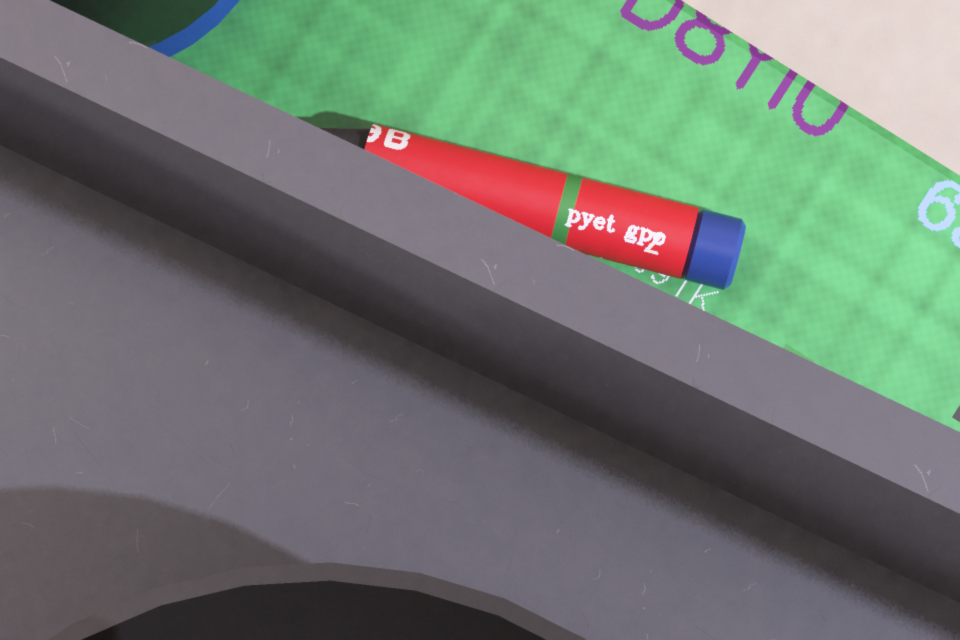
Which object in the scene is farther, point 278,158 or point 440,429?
point 440,429

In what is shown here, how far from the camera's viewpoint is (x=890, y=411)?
0.51 meters

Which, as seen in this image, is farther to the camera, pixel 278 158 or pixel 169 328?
pixel 169 328

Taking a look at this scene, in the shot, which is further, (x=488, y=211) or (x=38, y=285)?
(x=38, y=285)

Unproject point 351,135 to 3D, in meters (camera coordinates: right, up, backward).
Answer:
(-0.023, 0.033, -0.625)

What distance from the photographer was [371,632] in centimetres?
58.6

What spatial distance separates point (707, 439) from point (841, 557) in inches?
2.78

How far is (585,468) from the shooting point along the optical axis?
2.051ft

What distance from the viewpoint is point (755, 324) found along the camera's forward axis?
631mm

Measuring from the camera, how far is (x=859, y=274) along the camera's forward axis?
2.076ft

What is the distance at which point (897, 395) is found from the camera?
0.63m

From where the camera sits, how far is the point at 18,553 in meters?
0.62

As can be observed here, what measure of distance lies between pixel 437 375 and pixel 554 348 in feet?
0.29

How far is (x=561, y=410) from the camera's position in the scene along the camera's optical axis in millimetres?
622

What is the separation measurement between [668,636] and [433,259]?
0.13 meters

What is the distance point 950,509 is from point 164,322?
177mm

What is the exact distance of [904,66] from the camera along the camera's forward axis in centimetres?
157.1

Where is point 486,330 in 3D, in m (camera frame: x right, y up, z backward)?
(0.001, -0.002, -0.560)

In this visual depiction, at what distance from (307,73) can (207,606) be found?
11.3 centimetres

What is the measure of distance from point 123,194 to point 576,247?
0.08m

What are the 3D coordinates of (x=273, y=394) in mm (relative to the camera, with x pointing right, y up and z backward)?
(-37, -13, -627)
